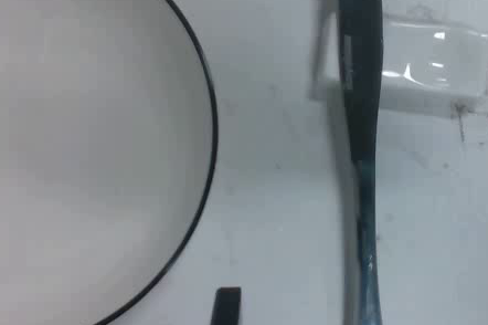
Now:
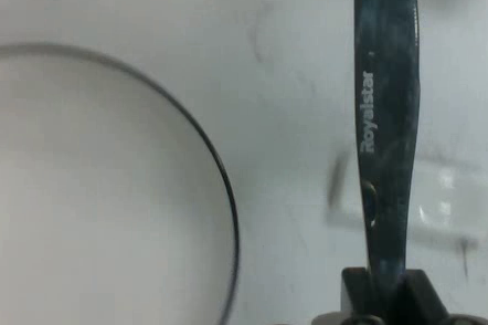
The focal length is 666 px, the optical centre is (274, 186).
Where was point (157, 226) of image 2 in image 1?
[133, 110]
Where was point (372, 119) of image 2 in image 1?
moved
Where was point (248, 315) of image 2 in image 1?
[237, 197]
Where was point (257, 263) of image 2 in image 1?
[243, 143]
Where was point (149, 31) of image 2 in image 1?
out of view
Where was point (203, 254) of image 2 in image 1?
[185, 137]
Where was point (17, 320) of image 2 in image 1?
out of view
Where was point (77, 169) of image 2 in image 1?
[44, 55]
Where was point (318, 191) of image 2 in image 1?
[302, 64]
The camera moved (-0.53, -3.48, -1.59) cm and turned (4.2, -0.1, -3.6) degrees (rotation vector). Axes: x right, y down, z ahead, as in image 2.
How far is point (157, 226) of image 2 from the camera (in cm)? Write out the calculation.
In image 1: (133, 110)
Lens distortion: small
Without the rotation = (133, 110) rotated by (-4.2, 0.1, 3.6) degrees = (139, 151)
Parallax in y = 151 - 226 = -75 px
Pixels from centre = 151 - 186 = -35 px
Depth = (focal length * move down - pixels from centre * move ahead) / parallax = (666 * (-3.48) - (-35) * (-1.59)) / (-75) = (-2317.68 - 55.65) / (-75) = -2373.33 / (-75) = 31.6 cm
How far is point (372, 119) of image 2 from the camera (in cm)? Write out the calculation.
In image 1: it moved, so can't triangulate
Depth by eye ≈ 16.4 cm
